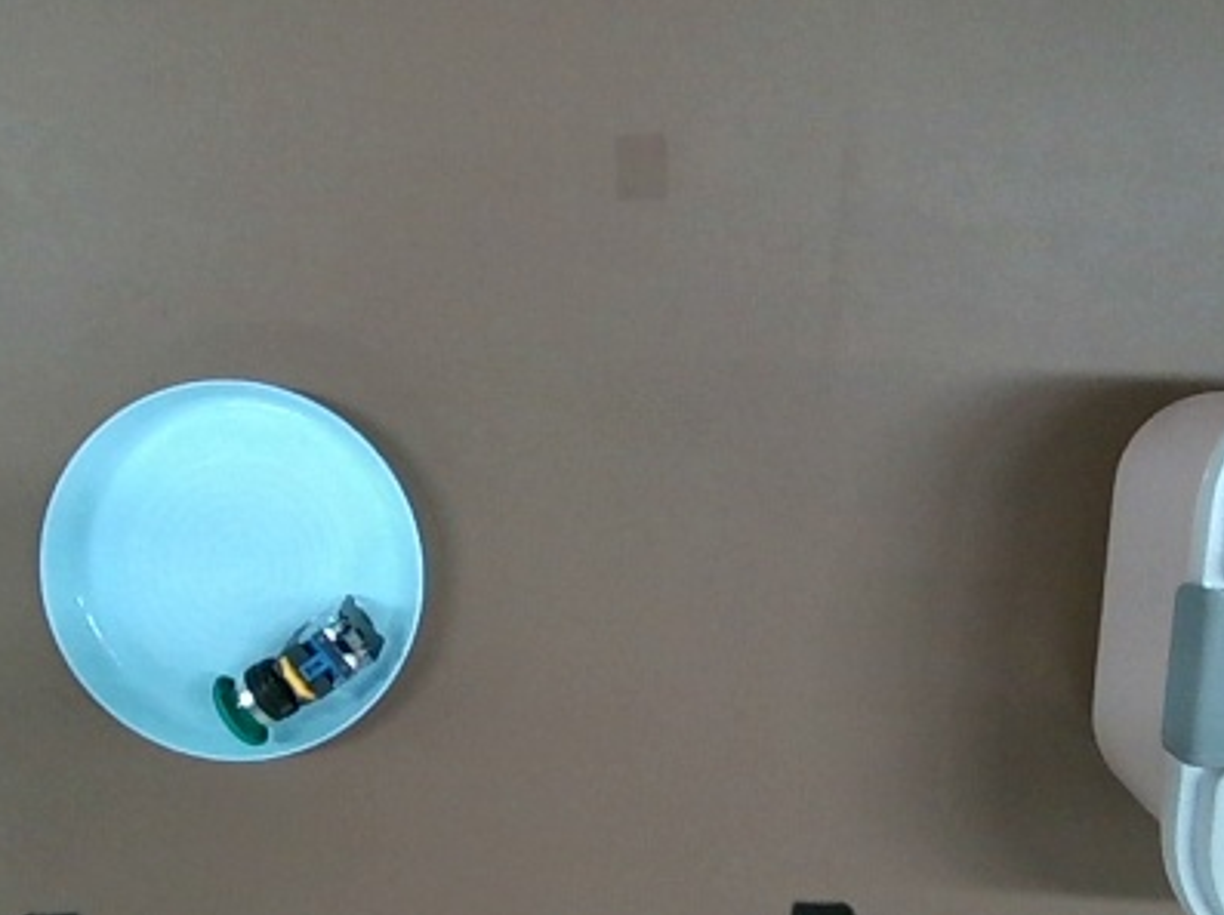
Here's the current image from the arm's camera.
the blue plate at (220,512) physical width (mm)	187
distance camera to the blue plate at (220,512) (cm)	58
